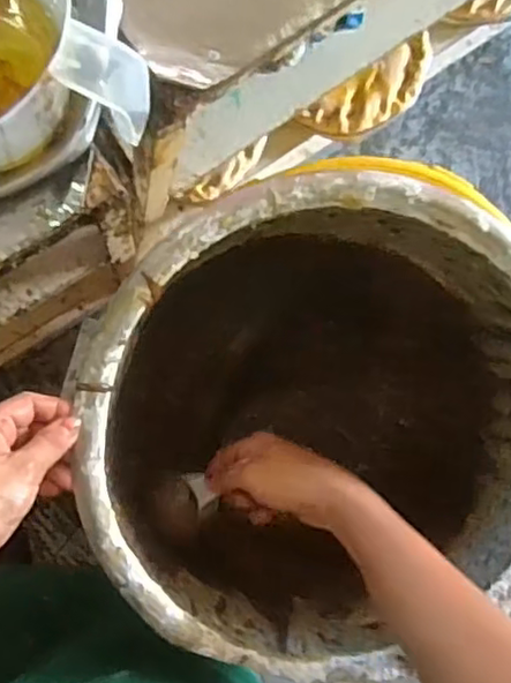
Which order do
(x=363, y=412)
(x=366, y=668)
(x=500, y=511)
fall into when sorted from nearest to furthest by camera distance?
(x=366, y=668) < (x=500, y=511) < (x=363, y=412)

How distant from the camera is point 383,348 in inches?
29.41

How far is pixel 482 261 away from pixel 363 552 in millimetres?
217

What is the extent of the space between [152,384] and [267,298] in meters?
0.16

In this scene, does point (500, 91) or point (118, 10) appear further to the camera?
point (500, 91)

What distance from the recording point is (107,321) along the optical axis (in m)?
0.47

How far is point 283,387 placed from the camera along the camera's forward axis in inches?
31.04

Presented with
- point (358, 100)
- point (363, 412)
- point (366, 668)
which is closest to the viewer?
point (366, 668)

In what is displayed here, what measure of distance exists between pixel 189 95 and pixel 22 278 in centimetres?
31.2

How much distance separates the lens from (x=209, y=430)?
0.80 meters

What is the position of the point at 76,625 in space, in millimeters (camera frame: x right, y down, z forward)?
(-154, 246, 577)

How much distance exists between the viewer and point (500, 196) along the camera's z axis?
1.43 metres

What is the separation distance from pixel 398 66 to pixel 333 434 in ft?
1.60

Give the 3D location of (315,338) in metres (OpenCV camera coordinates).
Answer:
(0.060, 0.000, 0.773)

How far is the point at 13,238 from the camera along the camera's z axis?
43.6 centimetres

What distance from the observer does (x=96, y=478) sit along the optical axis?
1.528ft

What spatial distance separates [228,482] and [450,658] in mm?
209

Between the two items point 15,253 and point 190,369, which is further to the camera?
point 190,369

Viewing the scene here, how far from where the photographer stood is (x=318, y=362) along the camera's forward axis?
0.78 meters

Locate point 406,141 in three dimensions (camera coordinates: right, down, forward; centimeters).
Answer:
(26.4, -35.2, 140.4)

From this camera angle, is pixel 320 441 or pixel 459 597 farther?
pixel 320 441

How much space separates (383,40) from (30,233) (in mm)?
438

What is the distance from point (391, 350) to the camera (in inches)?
29.22
